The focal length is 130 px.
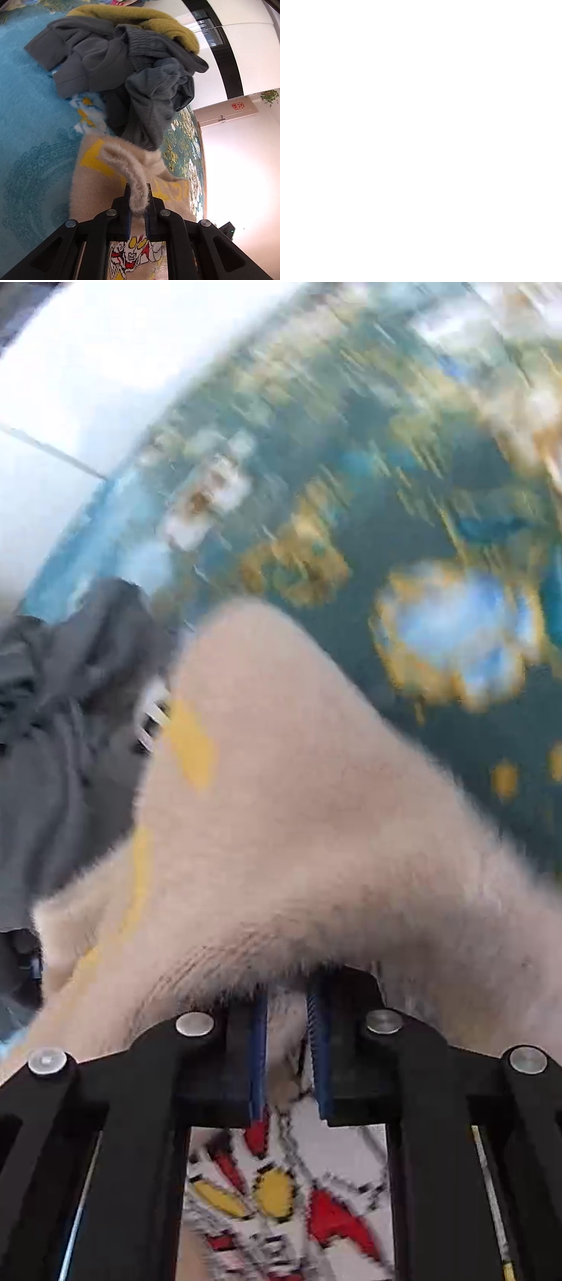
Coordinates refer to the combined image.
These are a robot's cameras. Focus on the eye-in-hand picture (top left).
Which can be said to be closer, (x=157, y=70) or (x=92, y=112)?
(x=157, y=70)

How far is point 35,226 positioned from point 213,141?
10.208 feet

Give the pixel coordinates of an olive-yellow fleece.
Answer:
[151, 19]

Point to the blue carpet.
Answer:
(4,107)

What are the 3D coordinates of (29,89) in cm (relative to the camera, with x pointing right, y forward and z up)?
(-16.4, 13.6, 8.1)

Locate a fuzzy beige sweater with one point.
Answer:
[95,185]

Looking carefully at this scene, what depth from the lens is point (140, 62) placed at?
23.4 centimetres

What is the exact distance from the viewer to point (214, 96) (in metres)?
1.62

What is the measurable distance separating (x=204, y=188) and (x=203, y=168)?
205mm

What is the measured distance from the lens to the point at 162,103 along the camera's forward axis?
239mm

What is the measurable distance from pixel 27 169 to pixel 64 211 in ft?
0.24

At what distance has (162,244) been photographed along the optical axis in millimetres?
265

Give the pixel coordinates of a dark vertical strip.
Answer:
(226,54)

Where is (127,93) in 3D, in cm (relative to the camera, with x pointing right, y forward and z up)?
(-2.3, 24.2, 8.9)

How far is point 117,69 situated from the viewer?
0.646ft

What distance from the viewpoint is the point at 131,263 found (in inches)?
6.68

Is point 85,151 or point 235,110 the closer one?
point 85,151

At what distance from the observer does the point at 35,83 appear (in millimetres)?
147

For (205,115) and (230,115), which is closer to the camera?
(230,115)

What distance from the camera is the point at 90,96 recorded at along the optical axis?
0.801 ft

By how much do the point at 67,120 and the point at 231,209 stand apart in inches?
103.14
